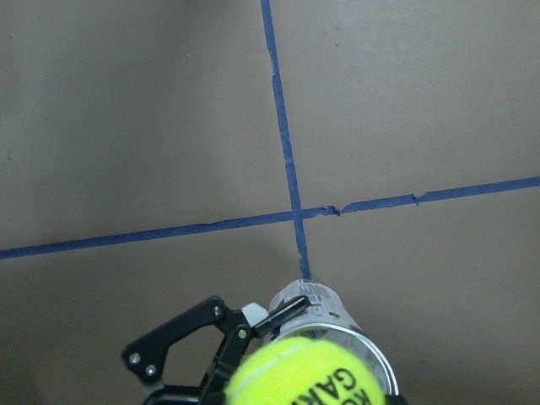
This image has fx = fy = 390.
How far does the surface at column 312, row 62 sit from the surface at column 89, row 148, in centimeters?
27.4 cm
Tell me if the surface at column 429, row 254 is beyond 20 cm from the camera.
yes
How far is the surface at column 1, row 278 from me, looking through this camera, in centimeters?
43.3 cm
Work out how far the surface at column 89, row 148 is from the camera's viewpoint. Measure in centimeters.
44.8 cm
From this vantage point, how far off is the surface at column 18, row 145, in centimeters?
45.3 cm
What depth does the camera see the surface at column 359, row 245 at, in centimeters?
41.5 cm
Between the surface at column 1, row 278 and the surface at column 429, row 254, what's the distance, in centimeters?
46.8 cm
